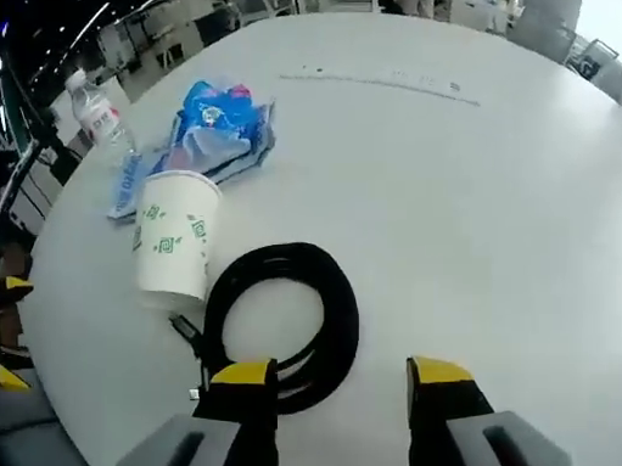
> What distance is pixel (x=290, y=59) from the camera at (cm)?
39.5
> What depth would a depth sensor at the camera report for pixel (x=392, y=411) (cm)?
11.6
> Estimate the distance from the camera to pixel (x=421, y=38). In cm, please.
41.7
> Find the depth of pixel (x=161, y=205). In cm, please.
14.9
> Tell me how far into the scene pixel (x=553, y=308) sits, measured from the camera. In cm, please.
11.9
